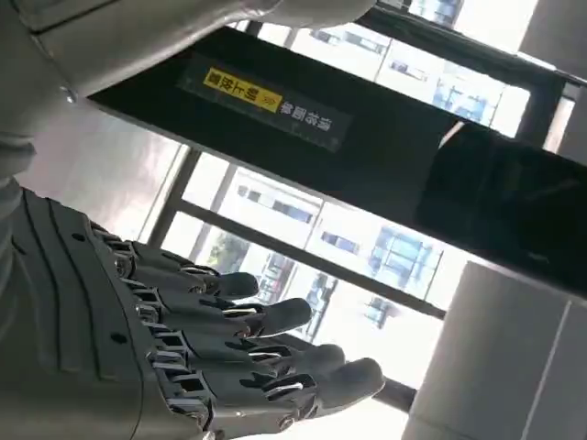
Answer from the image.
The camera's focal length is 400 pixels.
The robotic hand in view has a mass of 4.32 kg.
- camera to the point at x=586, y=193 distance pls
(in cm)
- 44.5 centimetres
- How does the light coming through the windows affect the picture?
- The daylight is so bright that parts of the view outside are washed out to white.
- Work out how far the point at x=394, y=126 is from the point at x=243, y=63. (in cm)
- 18.8 centimetres
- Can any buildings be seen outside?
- Yes, through the windows.
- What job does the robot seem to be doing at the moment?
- No clear task can be made out; the robot hand is just held open with nothing in its grasp.
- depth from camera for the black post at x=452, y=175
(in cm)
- 44.5 centimetres
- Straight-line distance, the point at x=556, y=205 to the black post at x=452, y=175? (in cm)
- 12.1 centimetres
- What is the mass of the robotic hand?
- The robotic hand has a mass of 4.32 kg.
